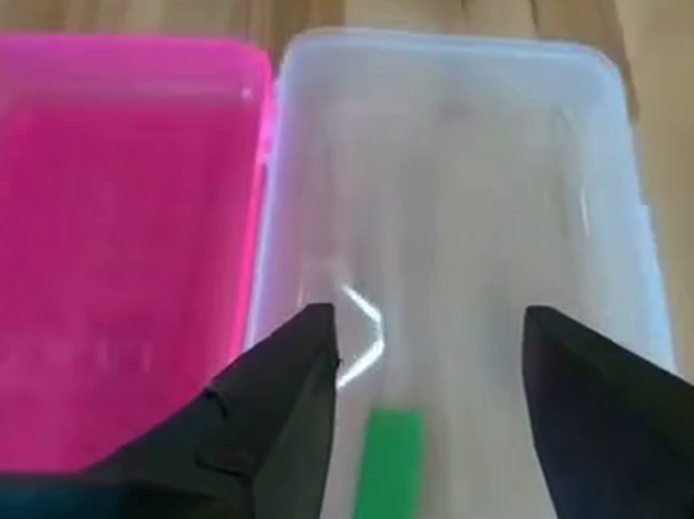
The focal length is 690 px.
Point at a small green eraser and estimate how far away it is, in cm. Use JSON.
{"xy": [385, 479], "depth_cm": 22.1}
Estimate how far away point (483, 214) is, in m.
0.276
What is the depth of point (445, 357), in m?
0.248
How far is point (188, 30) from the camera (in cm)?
32.3
